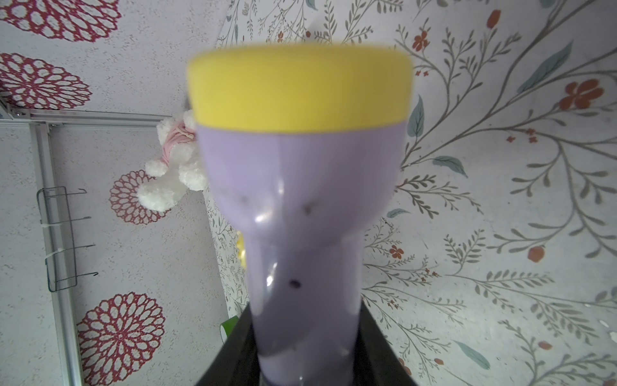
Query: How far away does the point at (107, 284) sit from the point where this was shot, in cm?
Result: 61.0 cm from the camera.
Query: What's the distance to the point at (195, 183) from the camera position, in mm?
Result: 490 mm from the camera.
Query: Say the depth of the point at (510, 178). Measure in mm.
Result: 152 mm from the camera.
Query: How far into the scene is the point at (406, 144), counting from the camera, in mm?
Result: The depth is 203 mm.
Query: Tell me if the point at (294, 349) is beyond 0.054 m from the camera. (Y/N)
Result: Y
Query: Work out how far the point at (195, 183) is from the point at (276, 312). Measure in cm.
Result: Approximately 48.9 cm.
